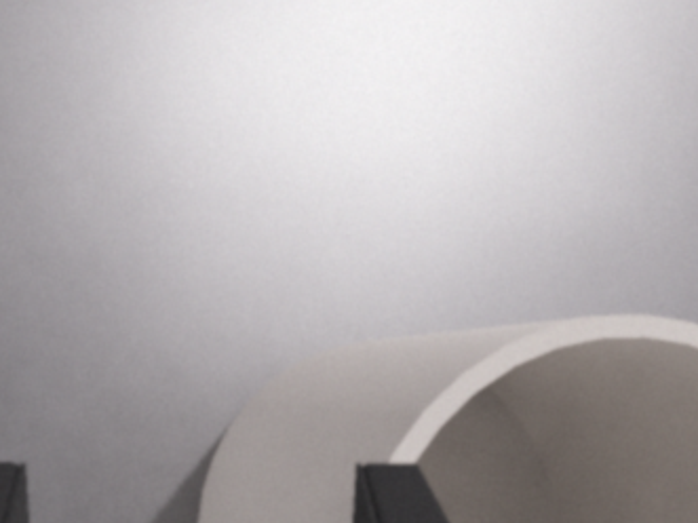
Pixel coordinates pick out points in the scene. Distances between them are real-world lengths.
The straight-line distance between the spot at pixel column 218, row 302 and the spot at pixel column 283, row 222 is one inch.
The camera sees the spot at pixel column 287, row 359 at a depth of ten inches.
Going straight from the spot at pixel column 287, row 359 to the spot at pixel column 3, row 211 covers three inches.
In the real scene, the spot at pixel column 483, row 243 and the spot at pixel column 178, row 148 are separated by three inches, point to point.
